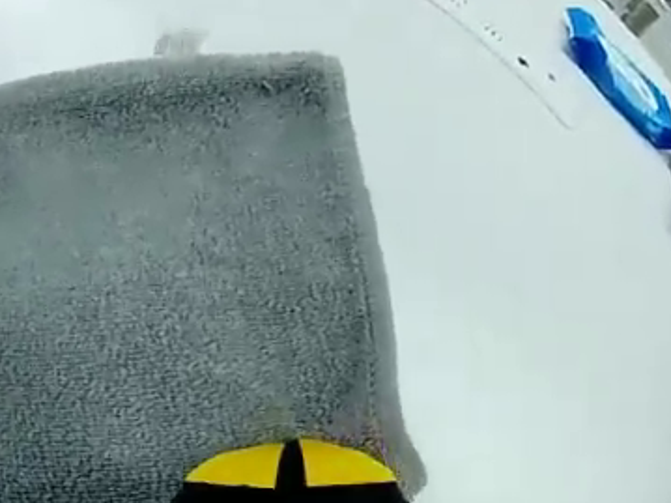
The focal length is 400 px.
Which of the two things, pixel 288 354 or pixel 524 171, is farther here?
pixel 524 171

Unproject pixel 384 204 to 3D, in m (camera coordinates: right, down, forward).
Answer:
(0.020, -0.019, 0.164)

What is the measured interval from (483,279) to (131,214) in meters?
0.145

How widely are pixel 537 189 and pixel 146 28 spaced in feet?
0.743

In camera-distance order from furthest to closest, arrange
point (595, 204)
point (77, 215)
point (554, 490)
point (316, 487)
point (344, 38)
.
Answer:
1. point (595, 204)
2. point (344, 38)
3. point (554, 490)
4. point (77, 215)
5. point (316, 487)

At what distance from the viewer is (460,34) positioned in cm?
24.1

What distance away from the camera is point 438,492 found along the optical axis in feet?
0.426

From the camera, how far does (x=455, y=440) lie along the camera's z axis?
139 millimetres

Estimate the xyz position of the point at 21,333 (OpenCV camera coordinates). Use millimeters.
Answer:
(-98, 26, 94)

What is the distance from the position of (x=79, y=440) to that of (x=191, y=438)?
36 mm

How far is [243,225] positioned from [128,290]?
4.4 cm

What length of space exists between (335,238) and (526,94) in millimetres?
201

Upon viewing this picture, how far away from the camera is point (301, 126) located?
0.498 ft

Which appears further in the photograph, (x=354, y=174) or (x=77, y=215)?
(x=354, y=174)

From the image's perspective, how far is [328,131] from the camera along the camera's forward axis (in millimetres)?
155

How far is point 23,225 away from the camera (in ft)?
0.341

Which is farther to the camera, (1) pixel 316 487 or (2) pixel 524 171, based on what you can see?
(2) pixel 524 171

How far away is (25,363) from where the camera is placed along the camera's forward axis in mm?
91

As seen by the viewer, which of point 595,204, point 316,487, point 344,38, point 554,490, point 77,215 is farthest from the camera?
point 595,204

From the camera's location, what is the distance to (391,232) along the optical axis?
16.0 cm

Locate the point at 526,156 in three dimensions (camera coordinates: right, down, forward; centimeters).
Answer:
(11.5, -5.7, 21.3)

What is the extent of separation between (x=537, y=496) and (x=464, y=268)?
0.117 metres

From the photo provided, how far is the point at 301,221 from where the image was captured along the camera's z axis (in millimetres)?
138
